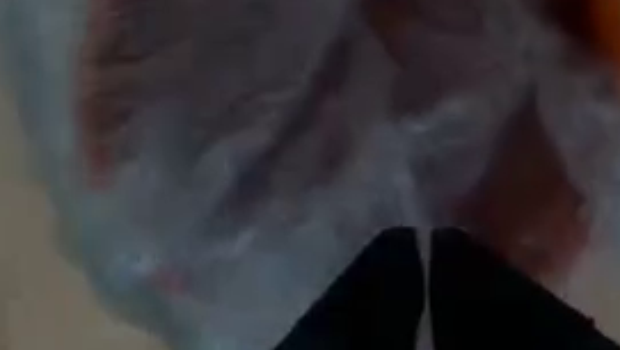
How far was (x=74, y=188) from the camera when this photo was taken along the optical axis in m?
0.23

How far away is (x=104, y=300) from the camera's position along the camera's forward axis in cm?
23.7

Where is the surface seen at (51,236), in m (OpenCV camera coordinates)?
(-0.078, 0.018, 0.231)

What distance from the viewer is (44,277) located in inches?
9.26

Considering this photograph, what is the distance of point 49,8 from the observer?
8.23 inches

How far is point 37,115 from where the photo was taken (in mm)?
219

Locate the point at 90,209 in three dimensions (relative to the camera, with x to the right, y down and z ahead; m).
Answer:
(-0.066, 0.010, 0.227)

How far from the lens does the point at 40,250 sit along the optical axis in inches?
9.15

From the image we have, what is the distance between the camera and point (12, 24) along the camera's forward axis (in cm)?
21.1

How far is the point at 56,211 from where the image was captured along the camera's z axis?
22.8 cm

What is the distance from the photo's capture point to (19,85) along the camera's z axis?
21.6 centimetres
